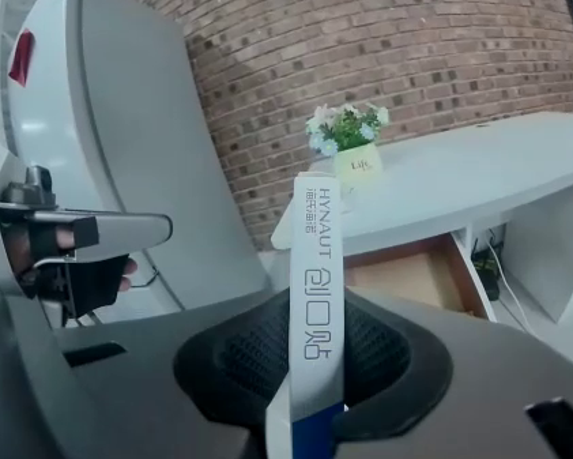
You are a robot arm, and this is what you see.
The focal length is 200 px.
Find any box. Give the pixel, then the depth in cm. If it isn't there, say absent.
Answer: (317, 244), 10 cm
